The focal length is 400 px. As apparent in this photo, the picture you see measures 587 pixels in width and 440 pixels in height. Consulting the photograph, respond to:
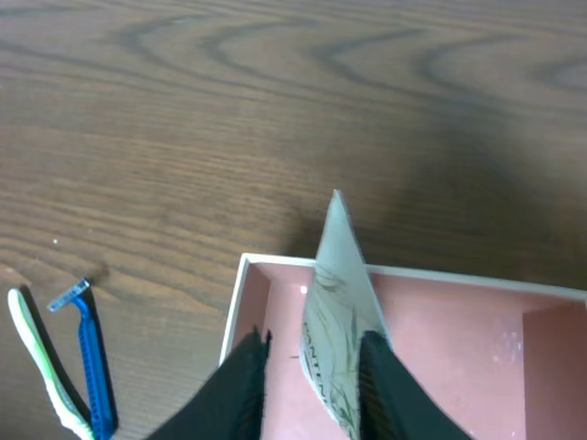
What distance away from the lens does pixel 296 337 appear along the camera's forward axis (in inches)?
11.46

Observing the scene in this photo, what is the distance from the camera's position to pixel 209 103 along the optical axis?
36.5 centimetres

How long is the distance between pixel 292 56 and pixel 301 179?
12.6cm

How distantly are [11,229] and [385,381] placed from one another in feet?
1.242

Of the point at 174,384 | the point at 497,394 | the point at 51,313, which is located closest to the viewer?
the point at 497,394

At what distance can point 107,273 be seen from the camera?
0.324 metres

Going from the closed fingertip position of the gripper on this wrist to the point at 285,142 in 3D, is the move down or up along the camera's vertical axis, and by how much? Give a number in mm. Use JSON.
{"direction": "up", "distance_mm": 101}

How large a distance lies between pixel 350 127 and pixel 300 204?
82 mm

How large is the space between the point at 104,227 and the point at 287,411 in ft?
0.682

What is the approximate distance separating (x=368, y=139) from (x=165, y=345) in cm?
23.0

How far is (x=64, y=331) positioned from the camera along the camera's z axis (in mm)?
312

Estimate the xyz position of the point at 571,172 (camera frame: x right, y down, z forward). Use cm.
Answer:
(22.5, -3.8, 30.7)

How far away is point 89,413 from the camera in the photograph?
0.291 m

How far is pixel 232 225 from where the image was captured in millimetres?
325

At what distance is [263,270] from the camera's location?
0.844 ft

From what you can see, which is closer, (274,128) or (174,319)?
(174,319)

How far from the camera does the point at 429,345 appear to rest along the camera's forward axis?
0.913 feet

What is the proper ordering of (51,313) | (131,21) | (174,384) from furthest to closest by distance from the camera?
(131,21)
(51,313)
(174,384)

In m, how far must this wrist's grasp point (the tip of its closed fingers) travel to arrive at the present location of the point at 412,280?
0.145

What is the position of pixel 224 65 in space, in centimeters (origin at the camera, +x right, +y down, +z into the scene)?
(-6.5, -14.6, 37.6)

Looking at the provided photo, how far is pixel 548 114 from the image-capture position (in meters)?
0.325

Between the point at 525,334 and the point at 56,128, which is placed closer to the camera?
the point at 525,334

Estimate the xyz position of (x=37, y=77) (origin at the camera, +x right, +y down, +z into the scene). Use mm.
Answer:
(-251, -140, 397)

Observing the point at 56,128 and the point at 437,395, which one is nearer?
the point at 437,395

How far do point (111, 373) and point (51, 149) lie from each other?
0.684ft

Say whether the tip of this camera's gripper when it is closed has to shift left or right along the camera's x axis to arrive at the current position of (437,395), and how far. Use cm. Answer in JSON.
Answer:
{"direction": "right", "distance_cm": 9.5}

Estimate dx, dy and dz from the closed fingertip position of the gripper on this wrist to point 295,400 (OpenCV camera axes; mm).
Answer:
(-3, 92, 183)
